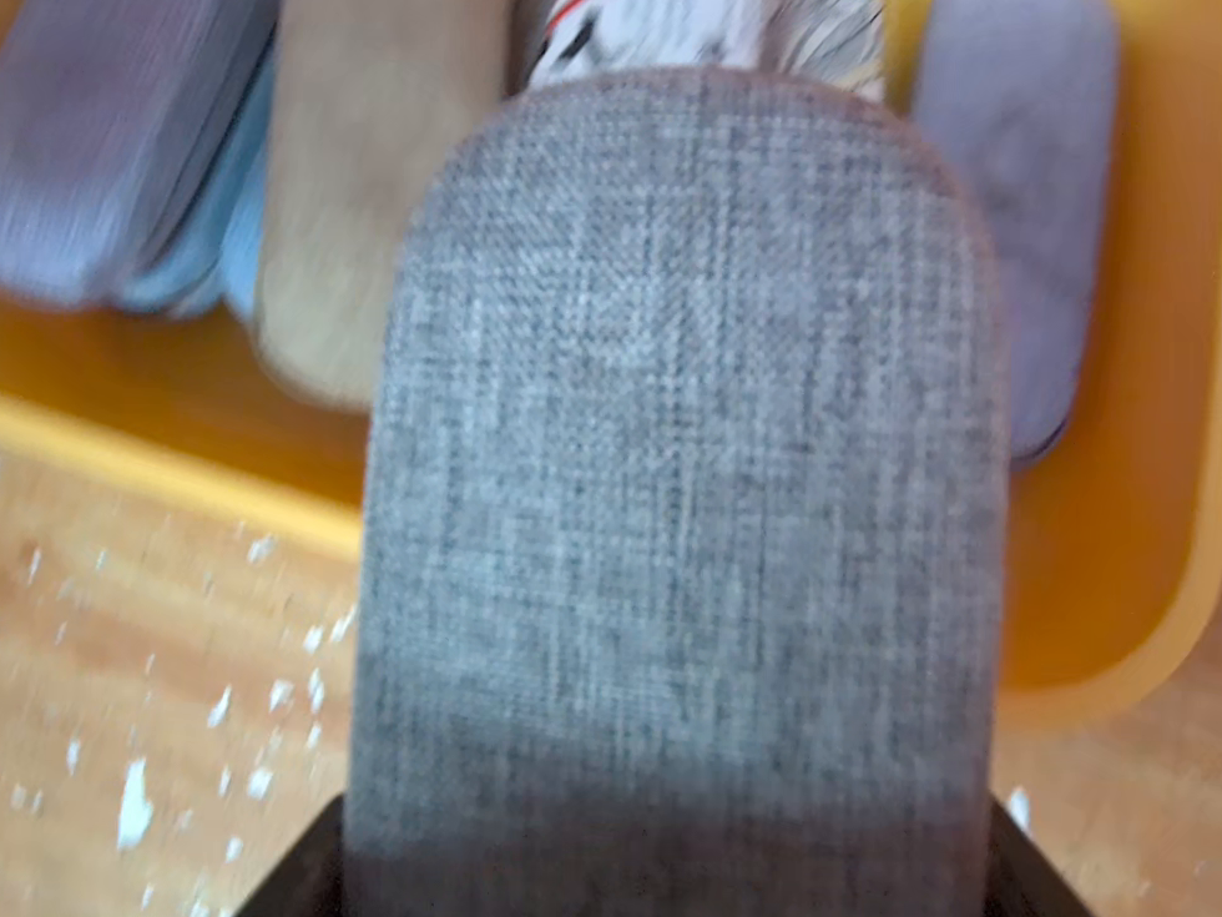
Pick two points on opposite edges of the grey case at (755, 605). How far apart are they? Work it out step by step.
Actual span ≈ 5.7 cm
Edges: (361, 587), (1000, 617)
Apparent span = √((1000 - 361)² + (617 - 587)²) = 640 px
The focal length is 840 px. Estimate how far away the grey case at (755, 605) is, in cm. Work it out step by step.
Distance = focal length · actual span / apparent span = 840 · 5.7 / 640 = 7.5 cm
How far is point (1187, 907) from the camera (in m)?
0.229
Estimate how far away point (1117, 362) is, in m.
0.237
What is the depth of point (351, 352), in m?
0.220
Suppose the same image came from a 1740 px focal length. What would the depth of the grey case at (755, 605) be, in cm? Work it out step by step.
Distance = focal length · actual span / apparent span = 1740 · 5.7 / 640 = 15.5 cm
